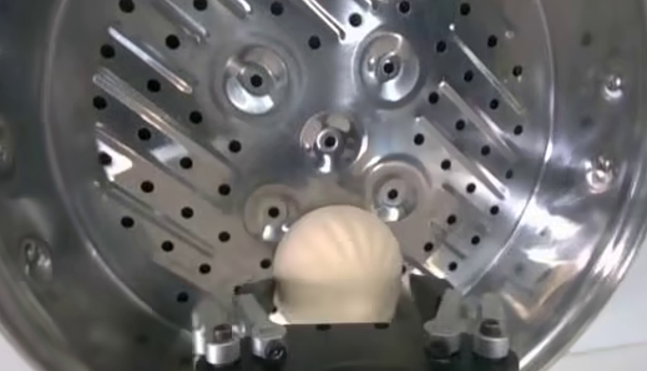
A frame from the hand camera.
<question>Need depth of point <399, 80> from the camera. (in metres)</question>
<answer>0.227 m</answer>
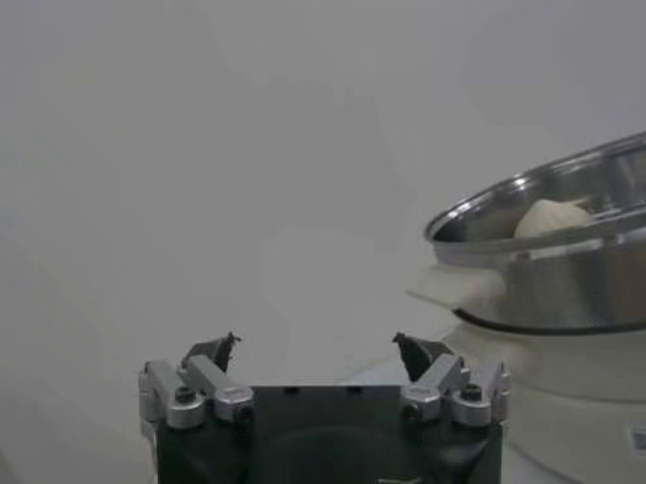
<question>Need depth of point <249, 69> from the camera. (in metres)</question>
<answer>0.592 m</answer>
